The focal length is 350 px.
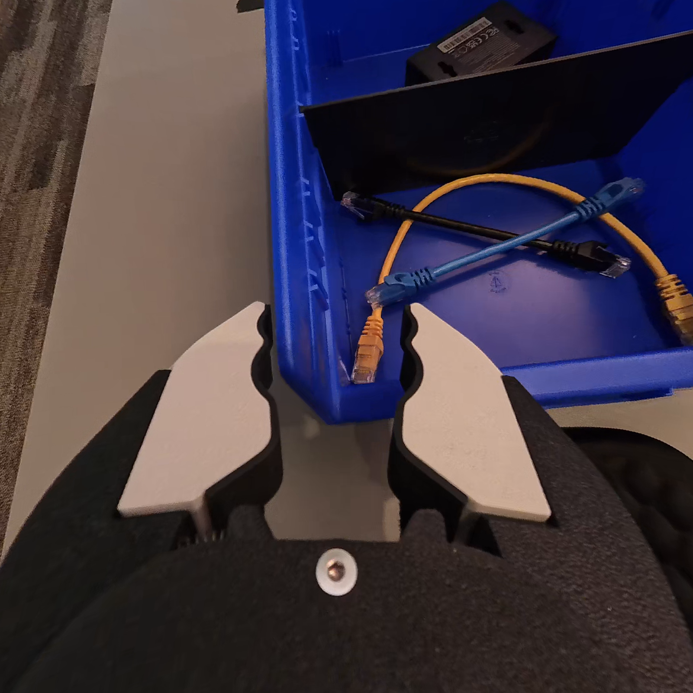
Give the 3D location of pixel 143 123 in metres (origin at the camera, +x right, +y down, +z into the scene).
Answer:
(-0.170, -0.187, 0.280)

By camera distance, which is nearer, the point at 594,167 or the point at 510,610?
the point at 510,610

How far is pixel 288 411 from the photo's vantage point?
208 mm

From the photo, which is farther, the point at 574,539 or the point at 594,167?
the point at 594,167

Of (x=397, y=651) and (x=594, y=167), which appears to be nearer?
(x=397, y=651)

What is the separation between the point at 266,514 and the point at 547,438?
16.3cm

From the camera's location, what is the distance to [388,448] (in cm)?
19.6

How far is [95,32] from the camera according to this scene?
146.7cm

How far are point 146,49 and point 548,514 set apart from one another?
443 mm

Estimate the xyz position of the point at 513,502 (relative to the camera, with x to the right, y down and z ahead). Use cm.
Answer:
(3.0, 2.8, 6.5)

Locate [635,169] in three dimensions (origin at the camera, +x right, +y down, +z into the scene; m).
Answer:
(0.173, -0.106, 0.206)

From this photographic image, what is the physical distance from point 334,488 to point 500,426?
136 millimetres

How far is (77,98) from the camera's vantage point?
1.37 meters

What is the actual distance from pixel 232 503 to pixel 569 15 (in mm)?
361

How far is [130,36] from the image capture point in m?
0.31

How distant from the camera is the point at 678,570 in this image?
153 mm

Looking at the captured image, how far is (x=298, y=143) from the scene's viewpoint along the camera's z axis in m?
0.16

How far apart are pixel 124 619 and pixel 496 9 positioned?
350 millimetres

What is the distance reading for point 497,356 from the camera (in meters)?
0.20

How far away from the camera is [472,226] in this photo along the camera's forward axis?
8.23 inches
